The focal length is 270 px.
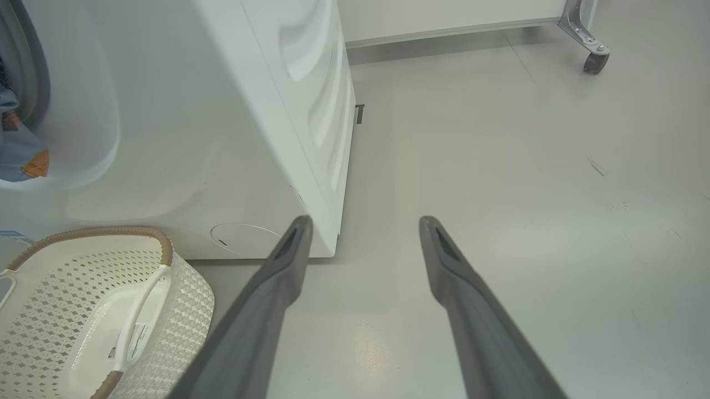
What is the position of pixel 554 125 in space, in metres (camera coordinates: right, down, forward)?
(0.434, -0.206, 0.558)

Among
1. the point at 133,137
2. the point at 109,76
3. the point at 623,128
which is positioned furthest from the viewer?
the point at 623,128

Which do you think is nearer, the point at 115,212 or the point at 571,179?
the point at 115,212

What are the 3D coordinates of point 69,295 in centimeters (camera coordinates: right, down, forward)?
(-47.5, 12.4, 44.3)

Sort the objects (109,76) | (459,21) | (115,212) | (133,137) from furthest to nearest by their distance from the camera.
(459,21) → (115,212) → (133,137) → (109,76)

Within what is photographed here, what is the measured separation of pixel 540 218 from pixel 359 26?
0.70m

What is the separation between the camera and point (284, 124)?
0.27 meters

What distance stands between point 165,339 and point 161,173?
19.8 centimetres

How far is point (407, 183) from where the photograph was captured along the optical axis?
54.3 centimetres

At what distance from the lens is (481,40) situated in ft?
2.80

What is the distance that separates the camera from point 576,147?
0.51 metres

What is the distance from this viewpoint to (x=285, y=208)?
323mm

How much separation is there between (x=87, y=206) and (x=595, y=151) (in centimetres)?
83.1

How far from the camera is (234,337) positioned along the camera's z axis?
0.208 feet

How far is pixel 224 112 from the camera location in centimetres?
21.9

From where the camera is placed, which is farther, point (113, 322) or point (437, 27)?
point (437, 27)

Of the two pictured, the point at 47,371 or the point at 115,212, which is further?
the point at 47,371

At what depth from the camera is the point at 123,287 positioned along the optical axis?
0.49 metres

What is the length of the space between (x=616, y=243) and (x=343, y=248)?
0.42m

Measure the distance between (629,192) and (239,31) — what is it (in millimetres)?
606

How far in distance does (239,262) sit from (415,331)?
322 millimetres

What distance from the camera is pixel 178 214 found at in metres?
0.35

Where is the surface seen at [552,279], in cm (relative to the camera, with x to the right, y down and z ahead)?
(28.7, 8.1, 37.6)
